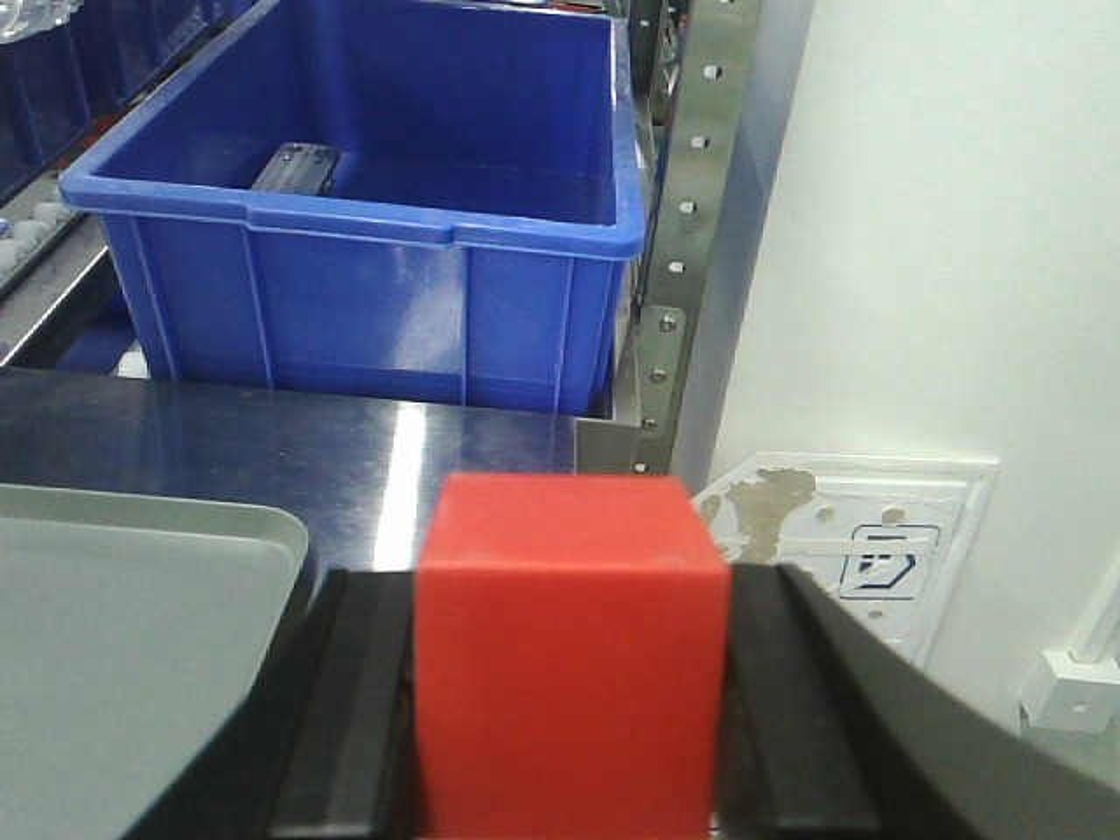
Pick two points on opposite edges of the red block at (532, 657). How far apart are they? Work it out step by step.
True span ≈ 3.2 cm
Opposite edges: (417, 656), (724, 660)
Span in the image = √((724 − 417)² + (660 − 656)²) = 307 px
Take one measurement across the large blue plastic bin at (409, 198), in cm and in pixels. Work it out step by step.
True span ≈ 34.5 cm
Opposite edges: (69, 170), (643, 218)
Span in the image = √((643 − 69)² + (218 − 170)²) = 576 px
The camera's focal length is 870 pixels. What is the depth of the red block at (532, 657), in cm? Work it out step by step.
Depth = focal length × true span ÷ span in the image = 870 × 3.2 ÷ 307 = 9.1 cm
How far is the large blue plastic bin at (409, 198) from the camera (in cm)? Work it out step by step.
Depth = focal length × true span ÷ span in the image = 870 × 34.5 ÷ 576 = 52.1 cm
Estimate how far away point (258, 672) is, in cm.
38.5
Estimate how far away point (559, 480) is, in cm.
10.8
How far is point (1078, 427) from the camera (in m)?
0.887
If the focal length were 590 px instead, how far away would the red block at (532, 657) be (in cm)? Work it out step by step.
Depth = focal length × true span ÷ span in the image = 590 × 3.2 ÷ 307 = 6.1 cm
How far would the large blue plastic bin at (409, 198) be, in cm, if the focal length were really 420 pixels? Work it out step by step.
Depth = focal length × true span ÷ span in the image = 420 × 34.5 ÷ 576 = 25.2 cm
